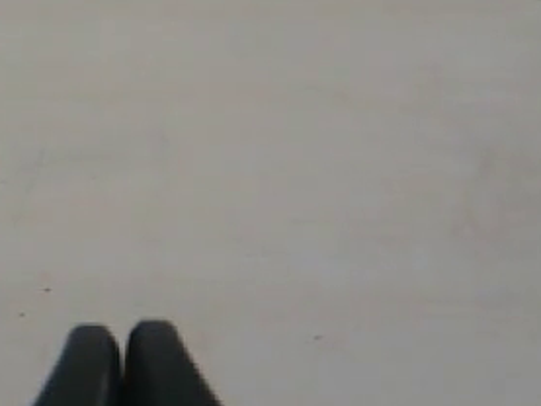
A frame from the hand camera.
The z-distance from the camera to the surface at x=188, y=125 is 0.459 m.
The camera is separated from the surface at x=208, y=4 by 0.549 m.
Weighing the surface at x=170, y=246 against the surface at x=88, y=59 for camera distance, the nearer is the surface at x=170, y=246.
